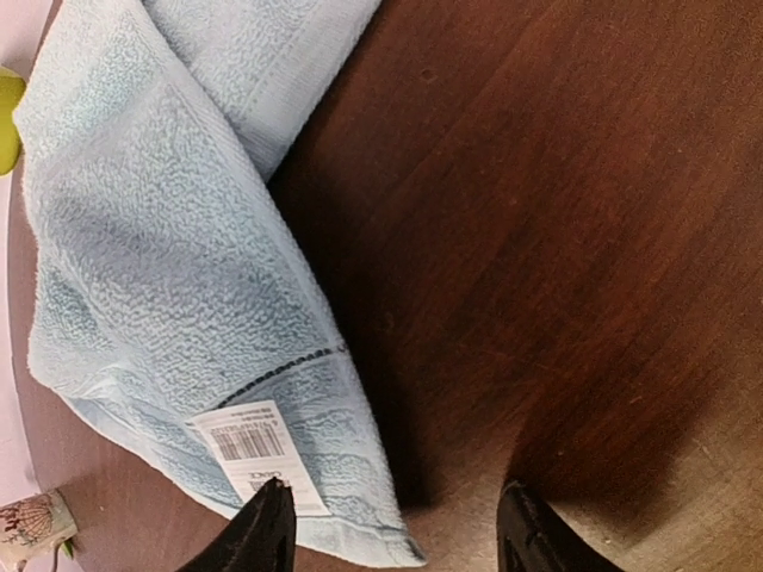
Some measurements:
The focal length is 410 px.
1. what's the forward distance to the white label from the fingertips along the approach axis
About 17 millimetres.
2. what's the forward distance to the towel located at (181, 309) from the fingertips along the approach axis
About 26 millimetres.
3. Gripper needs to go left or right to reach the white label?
Left.
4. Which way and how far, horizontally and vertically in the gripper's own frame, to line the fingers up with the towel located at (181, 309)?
Left: 58 millimetres, up: 40 millimetres.
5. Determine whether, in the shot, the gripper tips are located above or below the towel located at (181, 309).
Below.
